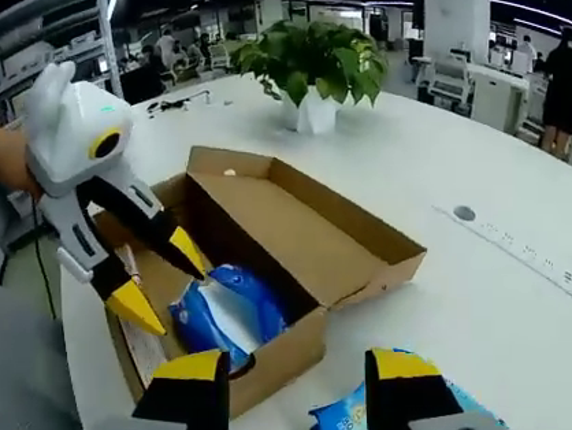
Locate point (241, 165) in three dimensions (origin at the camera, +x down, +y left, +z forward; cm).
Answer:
(-8.0, 7.1, 45.4)

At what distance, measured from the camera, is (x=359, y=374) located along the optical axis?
0.233 metres

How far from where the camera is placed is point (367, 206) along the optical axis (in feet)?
1.474

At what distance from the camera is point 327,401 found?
215mm

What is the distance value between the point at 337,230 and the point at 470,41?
5.369 metres

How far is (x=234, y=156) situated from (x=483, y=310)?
410mm

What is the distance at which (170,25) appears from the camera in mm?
5068

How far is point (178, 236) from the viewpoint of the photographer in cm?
23.1

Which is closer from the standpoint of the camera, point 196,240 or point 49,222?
point 49,222

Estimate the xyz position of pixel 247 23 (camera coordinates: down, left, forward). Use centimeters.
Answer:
(-442.3, 93.4, 557.8)

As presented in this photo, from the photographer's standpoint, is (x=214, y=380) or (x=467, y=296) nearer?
(x=214, y=380)

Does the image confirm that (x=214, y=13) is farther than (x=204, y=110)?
Yes

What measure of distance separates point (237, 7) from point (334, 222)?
6.986 metres

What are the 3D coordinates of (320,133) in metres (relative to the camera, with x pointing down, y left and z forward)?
(-0.209, -0.088, 0.716)

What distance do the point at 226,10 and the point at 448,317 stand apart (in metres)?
7.114

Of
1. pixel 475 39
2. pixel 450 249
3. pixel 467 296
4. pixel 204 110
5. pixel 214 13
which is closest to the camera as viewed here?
pixel 467 296

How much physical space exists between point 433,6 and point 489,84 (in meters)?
3.046

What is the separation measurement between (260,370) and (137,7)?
284.36 inches

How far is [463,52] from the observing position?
3751 millimetres

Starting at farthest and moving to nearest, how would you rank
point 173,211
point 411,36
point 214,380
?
point 411,36
point 173,211
point 214,380

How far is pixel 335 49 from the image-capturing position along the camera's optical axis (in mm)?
543

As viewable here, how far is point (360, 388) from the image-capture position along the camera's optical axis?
0.184m

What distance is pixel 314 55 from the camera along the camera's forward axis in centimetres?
56.5
